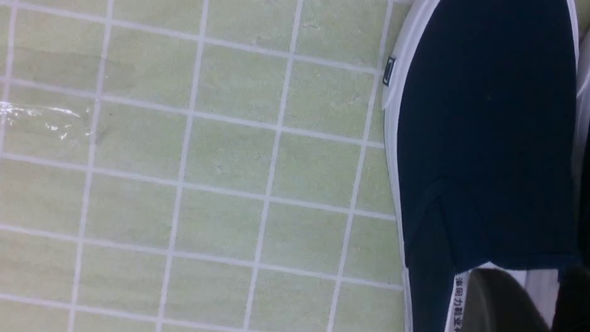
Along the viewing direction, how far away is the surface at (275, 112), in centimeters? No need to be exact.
31 cm
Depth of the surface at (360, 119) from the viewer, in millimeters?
314 mm
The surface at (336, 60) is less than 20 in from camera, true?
yes
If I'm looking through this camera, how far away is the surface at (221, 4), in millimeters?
305 mm
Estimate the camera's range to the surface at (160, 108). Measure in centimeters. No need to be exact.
31 cm
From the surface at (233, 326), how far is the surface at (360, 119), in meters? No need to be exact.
0.14 m
